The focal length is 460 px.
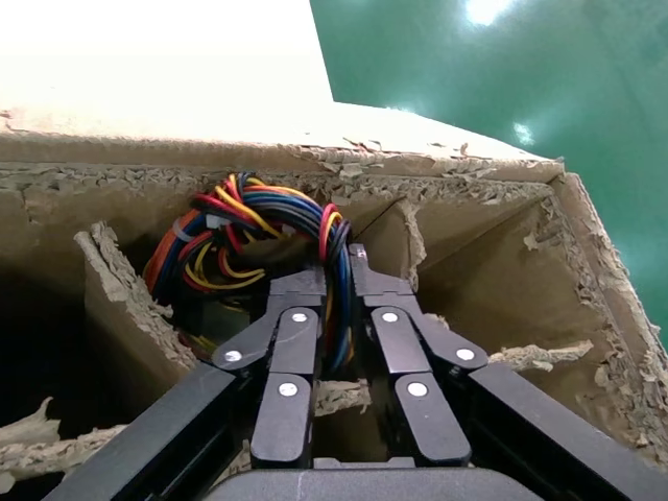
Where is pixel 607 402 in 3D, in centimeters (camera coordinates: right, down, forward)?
(12.2, 6.8, 20.9)

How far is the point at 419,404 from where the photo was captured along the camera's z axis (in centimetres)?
8.7

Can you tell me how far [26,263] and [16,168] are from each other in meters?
0.05

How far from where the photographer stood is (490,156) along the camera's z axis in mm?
204

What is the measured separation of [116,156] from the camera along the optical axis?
13.5 centimetres

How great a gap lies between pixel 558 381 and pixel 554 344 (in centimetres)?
1.7

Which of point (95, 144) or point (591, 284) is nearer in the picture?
point (95, 144)

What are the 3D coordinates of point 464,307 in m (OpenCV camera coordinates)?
(0.076, 0.033, 0.271)

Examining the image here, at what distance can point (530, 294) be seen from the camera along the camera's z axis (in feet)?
0.78

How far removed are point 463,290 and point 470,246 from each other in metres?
0.03

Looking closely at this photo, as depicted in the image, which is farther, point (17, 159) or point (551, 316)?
point (551, 316)

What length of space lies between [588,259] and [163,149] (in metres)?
0.19

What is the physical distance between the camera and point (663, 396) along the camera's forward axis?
7.69 inches

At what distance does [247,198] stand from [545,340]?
170 millimetres

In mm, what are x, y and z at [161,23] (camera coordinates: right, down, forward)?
(-150, -197, 386)

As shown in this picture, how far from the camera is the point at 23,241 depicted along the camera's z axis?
0.15 m

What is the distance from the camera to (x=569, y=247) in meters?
0.23

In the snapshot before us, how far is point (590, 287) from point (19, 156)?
233mm

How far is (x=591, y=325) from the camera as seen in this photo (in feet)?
0.71

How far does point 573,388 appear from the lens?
0.22m

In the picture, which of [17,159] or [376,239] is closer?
[17,159]
